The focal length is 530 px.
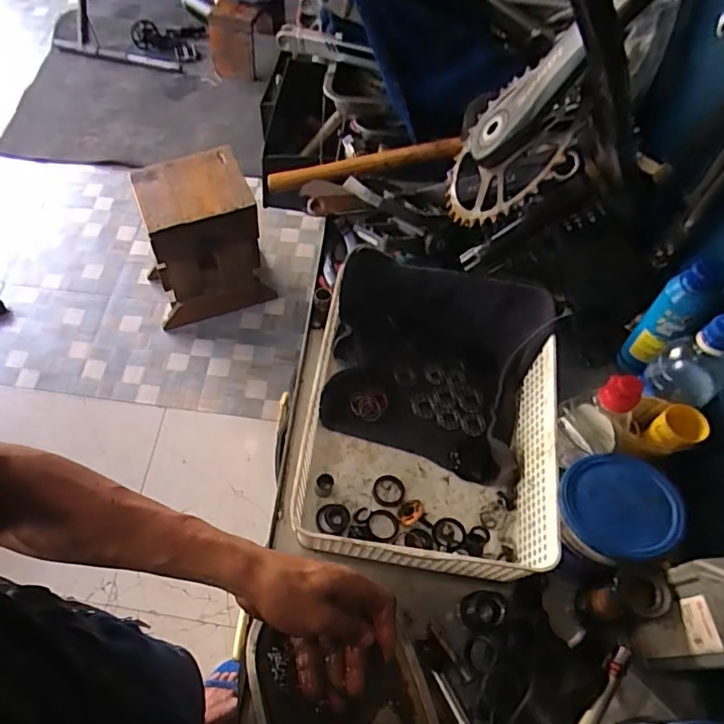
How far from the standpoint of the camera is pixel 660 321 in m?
0.630

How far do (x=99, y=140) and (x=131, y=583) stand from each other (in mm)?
1785

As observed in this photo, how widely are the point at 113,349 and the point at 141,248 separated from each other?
16.87 inches

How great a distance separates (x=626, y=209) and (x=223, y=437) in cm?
106.8

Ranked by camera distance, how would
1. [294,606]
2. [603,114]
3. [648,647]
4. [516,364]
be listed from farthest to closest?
[516,364] > [648,647] > [603,114] > [294,606]

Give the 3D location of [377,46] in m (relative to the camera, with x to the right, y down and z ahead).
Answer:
(0.007, -0.422, 0.827)

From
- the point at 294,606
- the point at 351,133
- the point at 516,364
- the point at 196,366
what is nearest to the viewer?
the point at 294,606

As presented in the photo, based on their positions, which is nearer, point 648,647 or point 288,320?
point 648,647

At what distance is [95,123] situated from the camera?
2.156 m

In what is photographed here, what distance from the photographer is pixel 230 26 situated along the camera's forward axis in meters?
2.287

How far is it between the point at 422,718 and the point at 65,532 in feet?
1.176

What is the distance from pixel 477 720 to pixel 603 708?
109 mm

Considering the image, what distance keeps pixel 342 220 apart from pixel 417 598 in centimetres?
51.4

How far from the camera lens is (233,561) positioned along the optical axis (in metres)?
0.382

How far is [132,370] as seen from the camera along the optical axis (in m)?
1.604

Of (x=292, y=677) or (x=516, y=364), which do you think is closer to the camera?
(x=292, y=677)

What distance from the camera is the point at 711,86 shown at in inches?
27.79

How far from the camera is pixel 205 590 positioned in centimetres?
124.5

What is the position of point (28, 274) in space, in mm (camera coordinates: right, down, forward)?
(-1187, -305, 1779)

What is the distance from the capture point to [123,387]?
5.153ft

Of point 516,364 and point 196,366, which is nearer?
point 516,364

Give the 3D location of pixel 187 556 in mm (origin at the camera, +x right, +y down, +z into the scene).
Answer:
(-138, 154, 384)

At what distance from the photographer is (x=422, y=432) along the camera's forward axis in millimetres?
630
